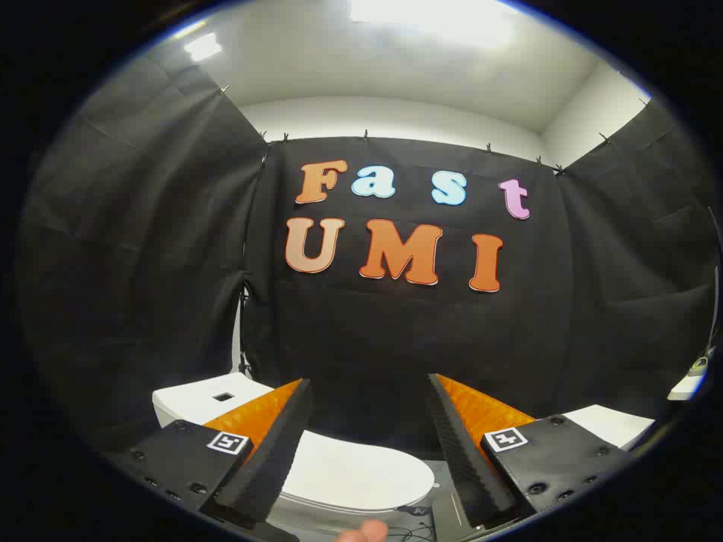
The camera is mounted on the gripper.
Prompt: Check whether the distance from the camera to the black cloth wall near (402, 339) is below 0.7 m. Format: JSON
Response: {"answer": false}

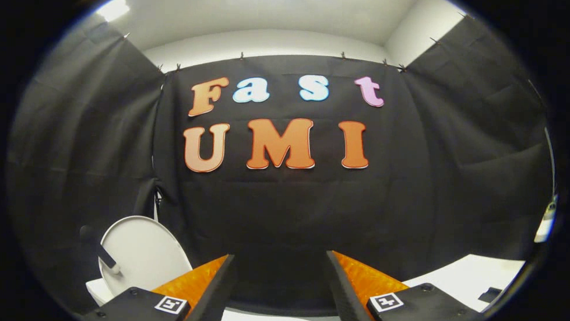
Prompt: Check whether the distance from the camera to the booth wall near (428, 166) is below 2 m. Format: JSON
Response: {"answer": true}

